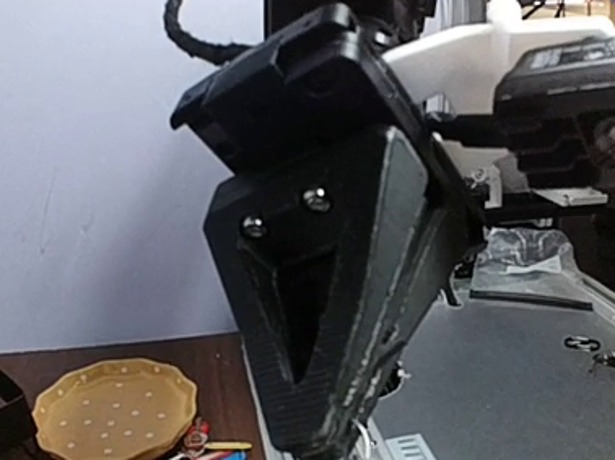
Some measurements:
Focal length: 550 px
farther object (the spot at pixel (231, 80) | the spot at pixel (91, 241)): the spot at pixel (91, 241)
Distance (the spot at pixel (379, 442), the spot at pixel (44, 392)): 390mm
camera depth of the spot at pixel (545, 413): 552mm
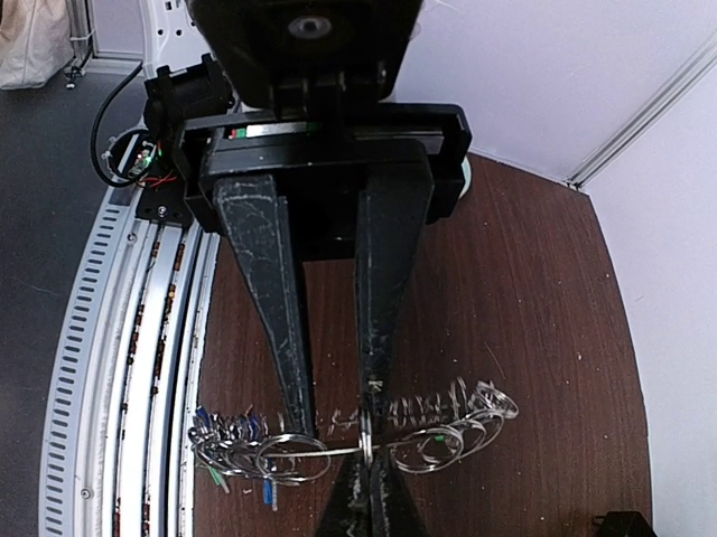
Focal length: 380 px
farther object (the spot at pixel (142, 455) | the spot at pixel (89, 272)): the spot at pixel (89, 272)
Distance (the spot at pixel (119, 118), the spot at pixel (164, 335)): 321mm
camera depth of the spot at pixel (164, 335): 345mm
